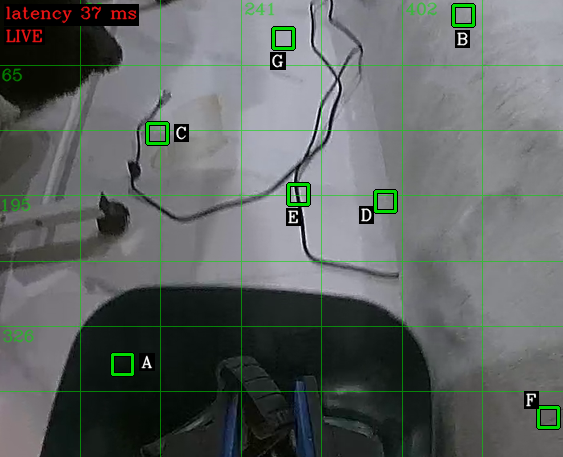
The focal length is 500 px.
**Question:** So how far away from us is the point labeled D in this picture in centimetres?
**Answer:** 63.5cm.

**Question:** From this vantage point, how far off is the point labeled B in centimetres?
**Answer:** 23.4cm.

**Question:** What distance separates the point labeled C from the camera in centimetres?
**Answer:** 79.3cm.

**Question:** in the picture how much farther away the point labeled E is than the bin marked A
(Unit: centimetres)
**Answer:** 35.0cm.

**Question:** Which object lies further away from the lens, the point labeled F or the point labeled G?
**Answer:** The point labeled G.

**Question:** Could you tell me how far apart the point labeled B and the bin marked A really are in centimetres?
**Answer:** 30.5cm.

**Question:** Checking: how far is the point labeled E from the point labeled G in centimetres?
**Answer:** 37.2cm.

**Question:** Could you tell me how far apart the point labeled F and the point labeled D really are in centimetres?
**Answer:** 51.6cm.

